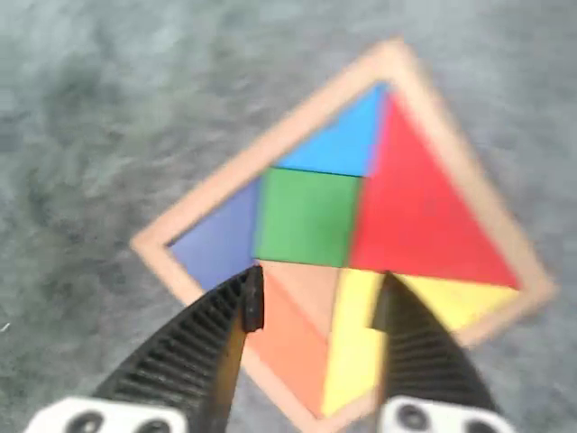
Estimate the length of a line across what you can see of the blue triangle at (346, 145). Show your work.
Physical size ≈ 2.3 cm
Endpoints: (330, 125), (367, 172)
Size in pixels = √((367 - 330)² + (172 - 125)²) = 60 px
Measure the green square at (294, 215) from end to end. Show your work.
Physical size ≈ 3.7 cm
Endpoints: (259, 212), (352, 222)
Size in pixels = √((352 - 259)² + (222 - 212)²) = 94 px
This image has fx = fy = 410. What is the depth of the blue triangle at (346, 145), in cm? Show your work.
Depth = focal length × physical size / size in pixels = 410 × 2.3 / 60 = 15.7 cm
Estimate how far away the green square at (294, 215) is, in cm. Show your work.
Depth = focal length × physical size / size in pixels = 410 × 3.7 / 94 = 16.1 cm
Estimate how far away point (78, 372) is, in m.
0.185
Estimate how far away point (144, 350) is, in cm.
8.9
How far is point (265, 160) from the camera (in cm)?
15.8
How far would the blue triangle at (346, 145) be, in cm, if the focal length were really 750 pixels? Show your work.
Depth = focal length × physical size / size in pixels = 750 × 2.3 / 60 = 28.7 cm
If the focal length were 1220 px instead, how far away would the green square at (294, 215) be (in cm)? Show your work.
Depth = focal length × physical size / size in pixels = 1220 × 3.7 / 94 = 48.0 cm
